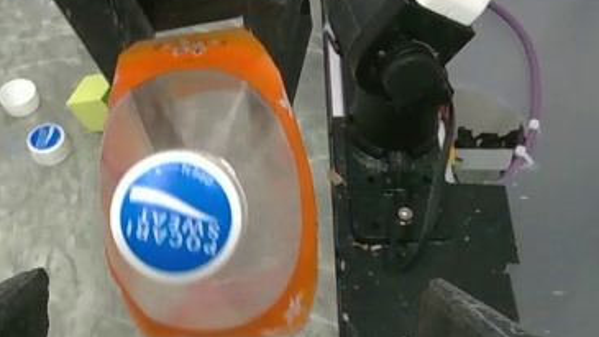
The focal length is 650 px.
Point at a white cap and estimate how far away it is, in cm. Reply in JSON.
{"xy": [18, 96], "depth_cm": 52.4}
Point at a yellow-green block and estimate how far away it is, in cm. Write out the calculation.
Pixel: (87, 104)
Edge pixels: (85, 127), (90, 77)
Apparent size = √((90 - 85)² + (127 - 77)²) = 50 px
True size ≈ 4.0 cm
Depth = focal length × true size / apparent size = 650 × 4.0 / 50 = 52.0 cm
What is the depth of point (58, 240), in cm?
46.3
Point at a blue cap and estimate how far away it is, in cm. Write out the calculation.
Pixel: (174, 224)
Edge pixels: (110, 216), (243, 216)
Apparent size = 243 - 110 = 133 px
True size ≈ 2.9 cm
Depth = focal length × true size / apparent size = 650 × 2.9 / 133 = 14.2 cm
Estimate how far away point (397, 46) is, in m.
0.38
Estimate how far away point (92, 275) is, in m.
0.45
